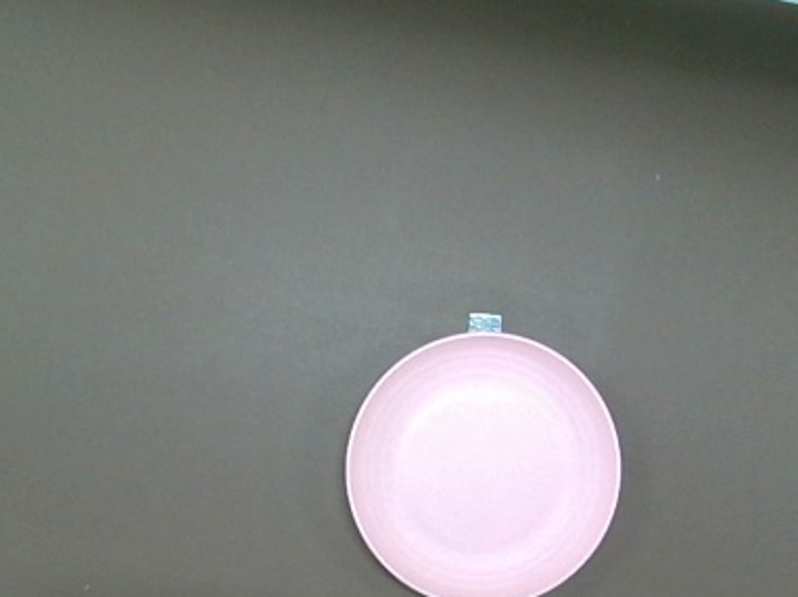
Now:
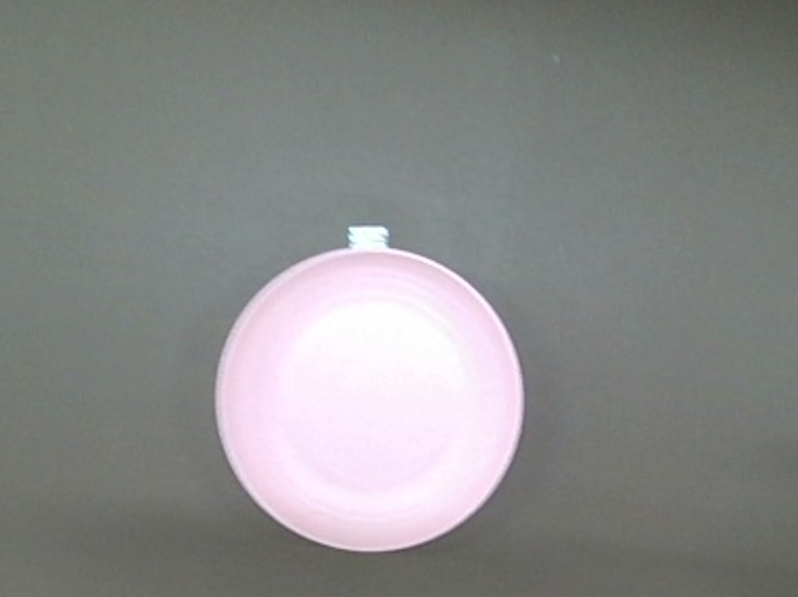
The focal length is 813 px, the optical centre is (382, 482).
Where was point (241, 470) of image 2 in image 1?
[360, 526]
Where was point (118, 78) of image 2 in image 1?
[274, 173]
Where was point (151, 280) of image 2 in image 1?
[288, 350]
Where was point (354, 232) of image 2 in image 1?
[473, 318]
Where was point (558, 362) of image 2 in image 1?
[651, 442]
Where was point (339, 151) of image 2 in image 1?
[465, 246]
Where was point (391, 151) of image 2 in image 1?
[511, 249]
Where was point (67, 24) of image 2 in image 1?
[234, 125]
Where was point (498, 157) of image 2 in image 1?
[604, 259]
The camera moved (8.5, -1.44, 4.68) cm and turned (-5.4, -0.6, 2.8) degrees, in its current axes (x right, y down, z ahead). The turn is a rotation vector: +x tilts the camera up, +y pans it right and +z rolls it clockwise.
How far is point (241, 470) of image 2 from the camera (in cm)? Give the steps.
In image 1: (360, 526)
Lens distortion: small
Without the rotation = (360, 526) rotated by (5.4, 0.6, -2.8) degrees = (369, 450)
Shift in x = 369 - 241 = 128 px
Pixels from centre = 369 - 382 = -13 px
Depth = (focal length * move right - pixels from centre * move ahead) / shift = (813 * 8.5 - (-13) * 4.68) / 128 = (6910.5 - (-60.84)) / 128 = 6971.34 / 128 = 54.5 cm
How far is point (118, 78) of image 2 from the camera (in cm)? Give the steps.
In image 1: (274, 173)
Lens distortion: small
Without the rotation = (274, 173) rotated by (5.4, 0.6, -2.8) degrees = (261, 88)
Shift in x = 261 - 118 = 143 px
Pixels from centre = 261 - 382 = -121 px
Depth = (focal length * move right - pixels from centre * move ahead) / shift = (813 * 8.5 - (-121) * 4.68) / 143 = (6910.5 - (-566.28)) / 143 = 7476.78 / 143 = 52.3 cm
